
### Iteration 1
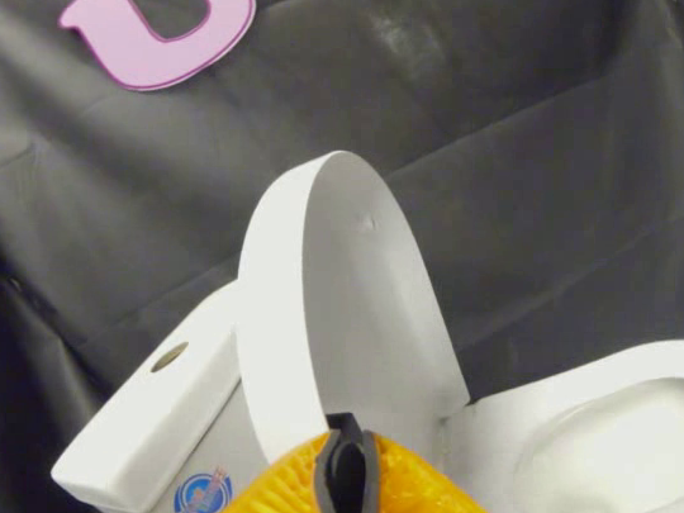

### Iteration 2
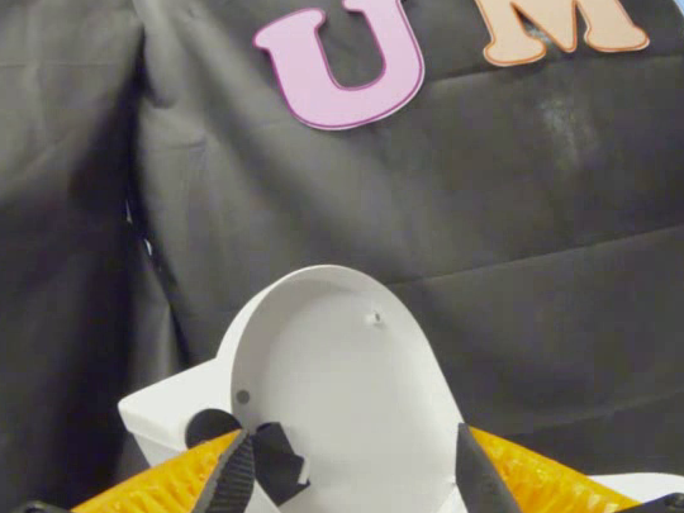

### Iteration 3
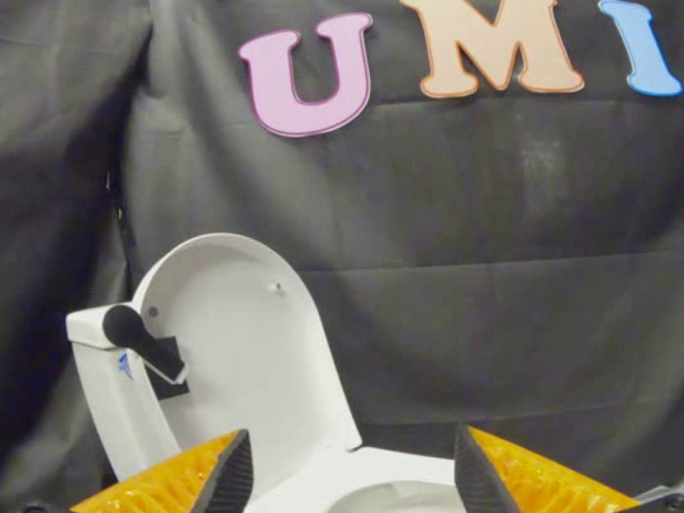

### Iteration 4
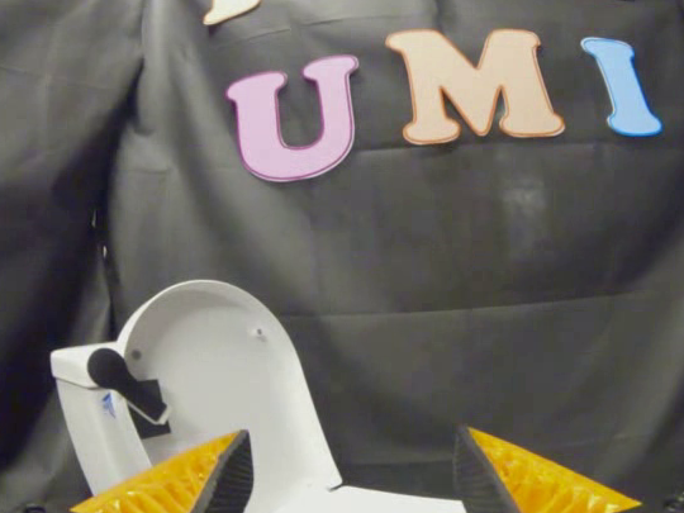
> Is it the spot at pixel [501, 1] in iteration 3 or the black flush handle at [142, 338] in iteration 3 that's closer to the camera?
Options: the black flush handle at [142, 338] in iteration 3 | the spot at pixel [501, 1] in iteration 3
the black flush handle at [142, 338] in iteration 3
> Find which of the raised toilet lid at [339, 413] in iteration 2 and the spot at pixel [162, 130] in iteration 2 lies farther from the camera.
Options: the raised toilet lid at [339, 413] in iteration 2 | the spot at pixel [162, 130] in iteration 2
the spot at pixel [162, 130] in iteration 2
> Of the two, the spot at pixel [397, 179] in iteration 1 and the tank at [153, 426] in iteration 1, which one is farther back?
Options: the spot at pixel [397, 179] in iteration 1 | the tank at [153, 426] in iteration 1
the spot at pixel [397, 179] in iteration 1
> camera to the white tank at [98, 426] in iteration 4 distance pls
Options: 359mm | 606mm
359mm
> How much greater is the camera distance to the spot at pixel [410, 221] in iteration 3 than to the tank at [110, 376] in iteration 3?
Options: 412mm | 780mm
412mm
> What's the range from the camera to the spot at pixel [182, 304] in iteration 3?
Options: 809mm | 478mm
478mm
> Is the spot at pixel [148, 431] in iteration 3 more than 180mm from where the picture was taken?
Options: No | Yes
Yes
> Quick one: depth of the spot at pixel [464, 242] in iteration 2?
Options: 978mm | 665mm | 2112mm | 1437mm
665mm
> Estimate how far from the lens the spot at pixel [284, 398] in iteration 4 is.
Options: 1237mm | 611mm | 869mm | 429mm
611mm
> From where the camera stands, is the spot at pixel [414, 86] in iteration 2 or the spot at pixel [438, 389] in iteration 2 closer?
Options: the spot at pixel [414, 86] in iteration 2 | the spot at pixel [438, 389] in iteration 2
the spot at pixel [438, 389] in iteration 2
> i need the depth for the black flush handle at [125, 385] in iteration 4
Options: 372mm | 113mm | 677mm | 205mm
372mm
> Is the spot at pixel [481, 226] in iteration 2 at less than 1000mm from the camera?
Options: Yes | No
Yes
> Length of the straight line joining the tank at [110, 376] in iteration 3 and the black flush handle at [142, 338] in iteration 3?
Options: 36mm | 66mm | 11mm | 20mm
66mm
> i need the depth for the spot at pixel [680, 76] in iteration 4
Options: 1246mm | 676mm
676mm
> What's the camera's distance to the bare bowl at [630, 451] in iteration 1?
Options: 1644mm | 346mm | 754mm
346mm
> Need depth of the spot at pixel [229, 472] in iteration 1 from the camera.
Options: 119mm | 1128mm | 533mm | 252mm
252mm
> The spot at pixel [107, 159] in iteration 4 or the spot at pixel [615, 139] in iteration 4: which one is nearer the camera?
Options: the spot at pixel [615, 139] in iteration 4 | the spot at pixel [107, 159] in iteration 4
the spot at pixel [615, 139] in iteration 4
